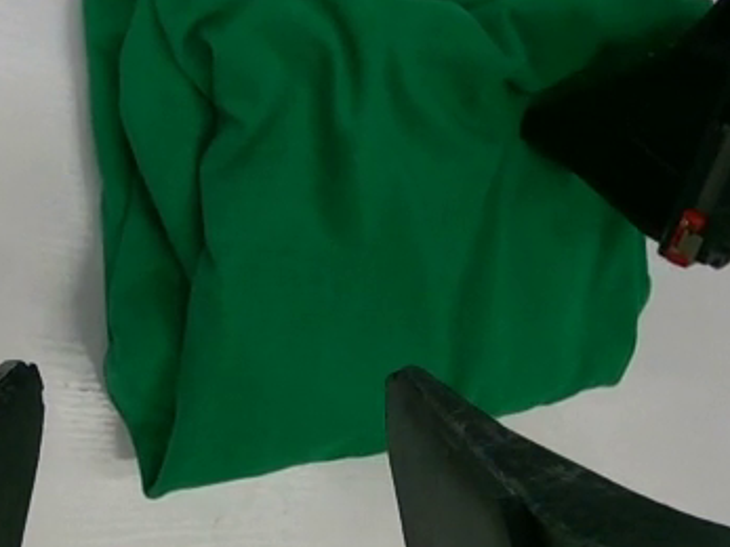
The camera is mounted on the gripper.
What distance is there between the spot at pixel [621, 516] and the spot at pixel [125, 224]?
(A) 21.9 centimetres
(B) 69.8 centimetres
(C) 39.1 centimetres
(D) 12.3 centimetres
A
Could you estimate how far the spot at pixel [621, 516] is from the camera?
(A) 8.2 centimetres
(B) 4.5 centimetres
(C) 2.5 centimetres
A
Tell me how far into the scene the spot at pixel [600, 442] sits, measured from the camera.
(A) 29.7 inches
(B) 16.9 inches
B
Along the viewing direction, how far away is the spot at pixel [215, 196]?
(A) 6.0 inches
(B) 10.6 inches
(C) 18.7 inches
B
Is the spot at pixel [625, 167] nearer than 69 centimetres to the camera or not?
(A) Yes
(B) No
A
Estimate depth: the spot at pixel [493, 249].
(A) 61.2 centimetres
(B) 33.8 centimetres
B
